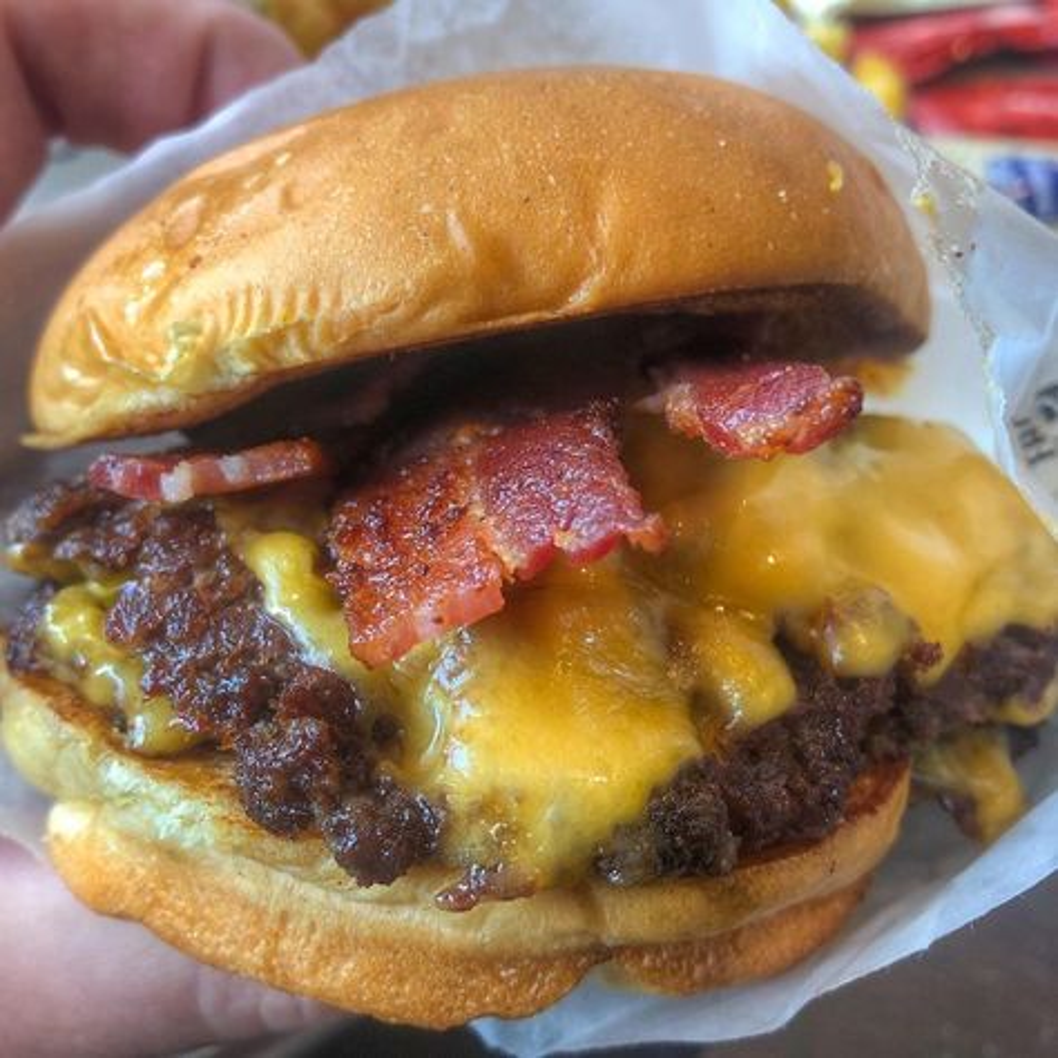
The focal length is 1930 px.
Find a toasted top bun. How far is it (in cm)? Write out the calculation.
Pixel: (474, 237)
Endpoints: (59, 304), (882, 184)
Size in pixels = √((882 − 59)² + (304 − 184)²) = 832 px
Actual size ≈ 9.9 cm
Depth = focal length × actual size ÷ size in pixels = 1930 × 9.9 ÷ 832 = 23.0 cm
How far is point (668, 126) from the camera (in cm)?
23.4
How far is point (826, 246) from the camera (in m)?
0.24
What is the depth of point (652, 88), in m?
0.24
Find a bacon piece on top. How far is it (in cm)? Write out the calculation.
Pixel: (478, 525)
Endpoints: (340, 592), (617, 458)
Size in pixels = √((617 − 340)² + (592 − 458)²) = 308 px
Actual size ≈ 3.6 cm
Depth = focal length × actual size ÷ size in pixels = 1930 × 3.6 ÷ 308 = 22.6 cm
